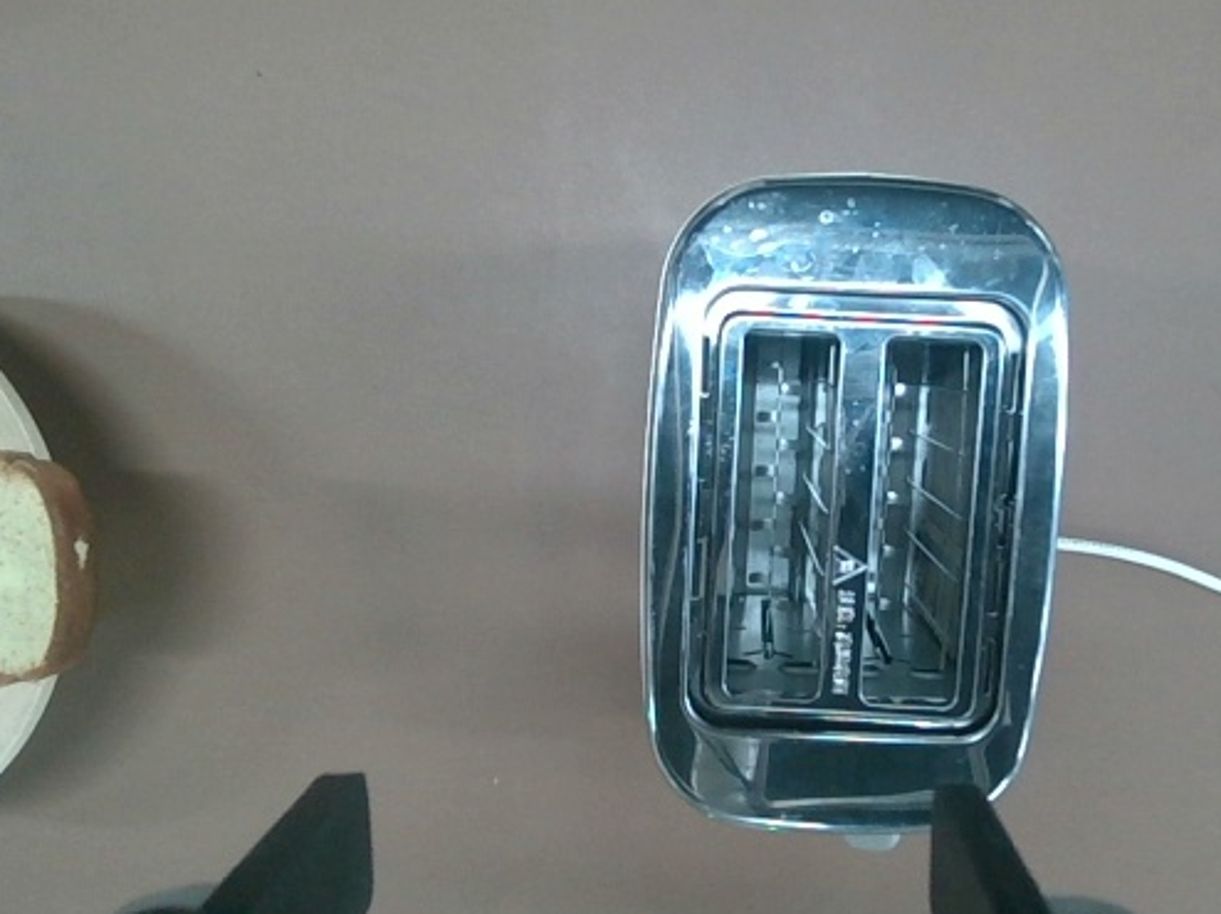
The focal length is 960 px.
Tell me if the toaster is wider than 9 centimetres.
yes
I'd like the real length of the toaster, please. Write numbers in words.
twenty-five centimetres
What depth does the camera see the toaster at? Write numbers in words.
thirty-six centimetres
